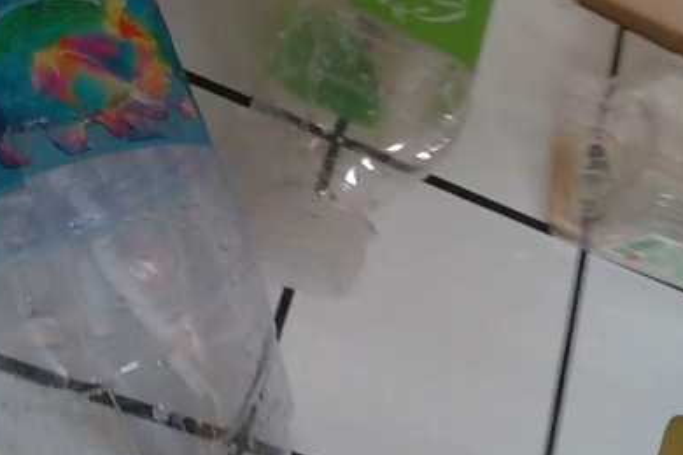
<question>Suppose the gripper grabbed at its current spot and missed the blue-labelled bottle @ [48, 209]; from the camera's view, was the miss to the right or left of the blue-labelled bottle @ [48, 209]?</question>
<answer>right</answer>
<question>If an outpainting tool extended the scene outward past the green-labelled bottle @ [391, 35], away from the blue-labelled bottle @ [48, 209], which border would grow, right or left?</question>
<answer>right</answer>
<question>Looking from the bottom of the picture upward, is the green-labelled bottle @ [391, 35] seen later than the blue-labelled bottle @ [48, 209]?</question>
<answer>yes</answer>
<question>If the picture were mirrored top-to-bottom, would the blue-labelled bottle @ [48, 209] then sit nearer the bottom edge than the green-labelled bottle @ [391, 35]?</question>
<answer>no</answer>
